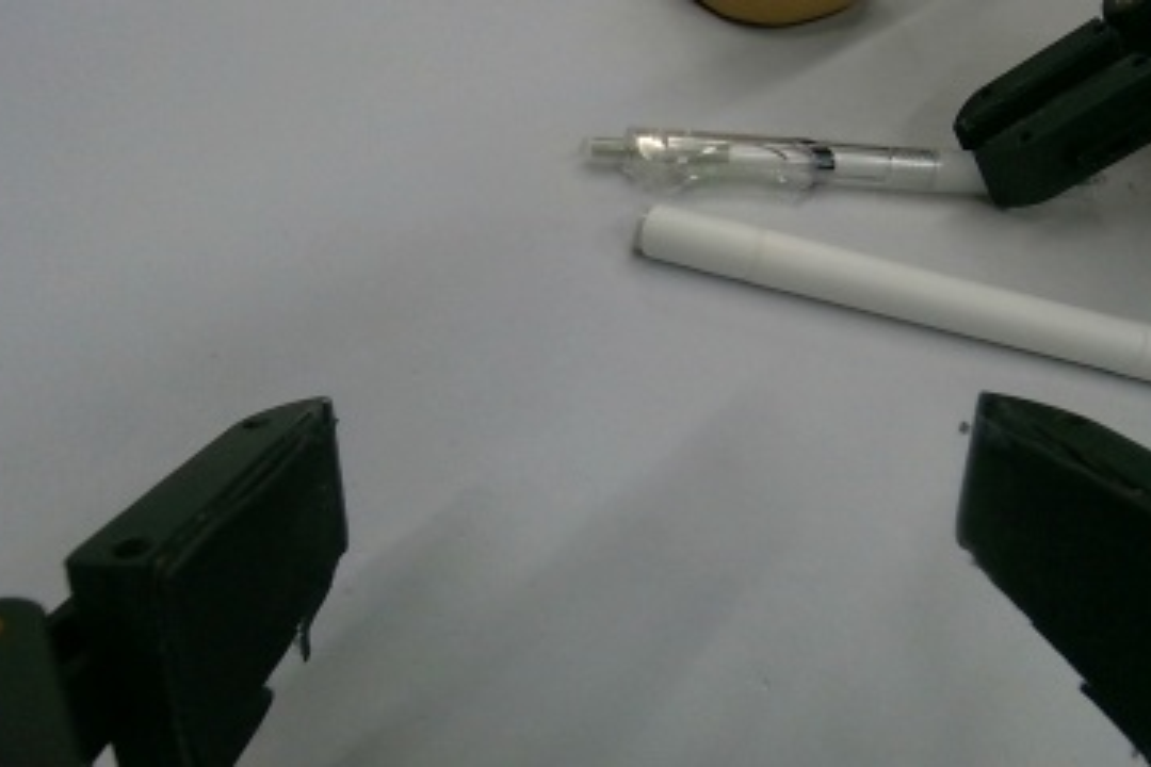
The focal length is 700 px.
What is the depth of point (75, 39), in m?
0.19
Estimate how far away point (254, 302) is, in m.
0.15
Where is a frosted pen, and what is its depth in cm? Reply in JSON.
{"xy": [666, 158], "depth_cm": 18.7}
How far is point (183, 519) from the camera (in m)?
0.06
